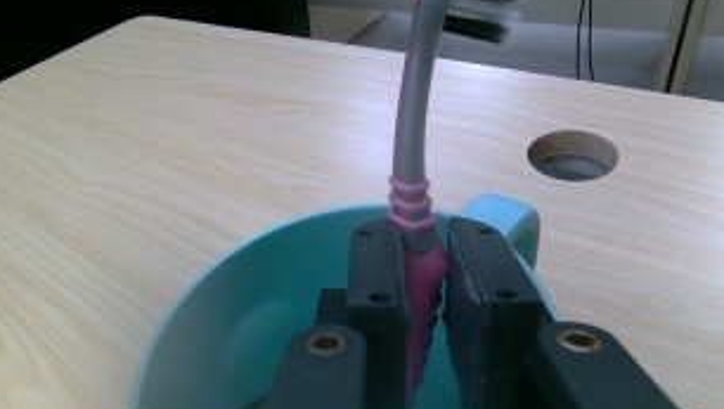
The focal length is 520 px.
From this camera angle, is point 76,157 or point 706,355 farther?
point 76,157

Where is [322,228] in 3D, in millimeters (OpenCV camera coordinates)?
(-10, 6, 134)

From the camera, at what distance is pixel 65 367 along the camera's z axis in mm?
237

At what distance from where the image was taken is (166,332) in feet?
0.366

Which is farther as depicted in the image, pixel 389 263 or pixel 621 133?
pixel 621 133

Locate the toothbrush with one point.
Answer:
(417, 291)

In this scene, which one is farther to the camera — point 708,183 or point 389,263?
point 708,183

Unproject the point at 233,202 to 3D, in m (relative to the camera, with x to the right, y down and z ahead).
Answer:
(-0.078, -0.001, 0.316)

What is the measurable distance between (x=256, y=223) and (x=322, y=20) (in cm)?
194.3

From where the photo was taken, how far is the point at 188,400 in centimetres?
9.6

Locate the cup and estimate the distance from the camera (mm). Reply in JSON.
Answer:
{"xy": [230, 339], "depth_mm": 132}

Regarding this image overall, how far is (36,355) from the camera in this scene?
24.6 centimetres

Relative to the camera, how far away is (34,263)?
30.1 centimetres

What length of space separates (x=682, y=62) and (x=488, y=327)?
1500 millimetres

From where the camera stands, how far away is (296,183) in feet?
1.047

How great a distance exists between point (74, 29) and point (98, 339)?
898 mm

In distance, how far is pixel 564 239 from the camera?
0.818 feet

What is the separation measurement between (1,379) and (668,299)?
30.4 cm

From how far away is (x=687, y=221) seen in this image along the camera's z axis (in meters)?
0.245
